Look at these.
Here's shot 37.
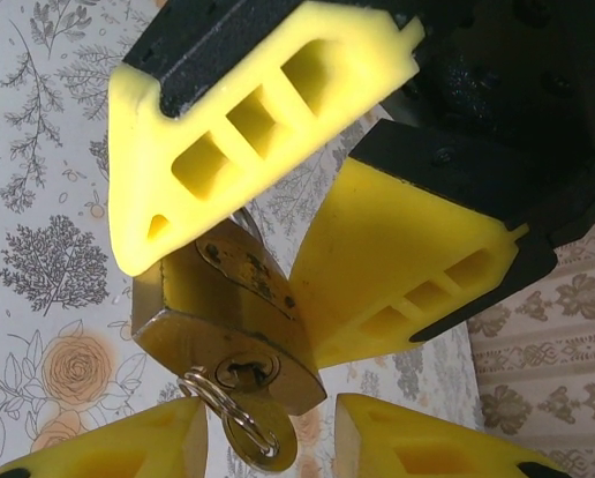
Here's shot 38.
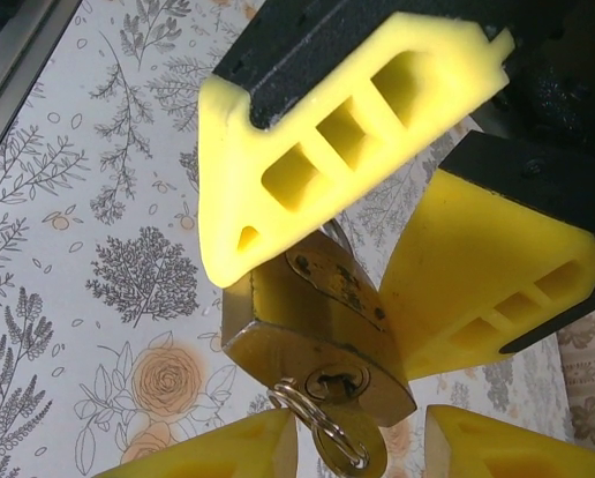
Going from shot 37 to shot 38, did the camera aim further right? no
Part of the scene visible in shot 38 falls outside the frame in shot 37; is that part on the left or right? left
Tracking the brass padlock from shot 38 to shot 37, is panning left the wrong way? no
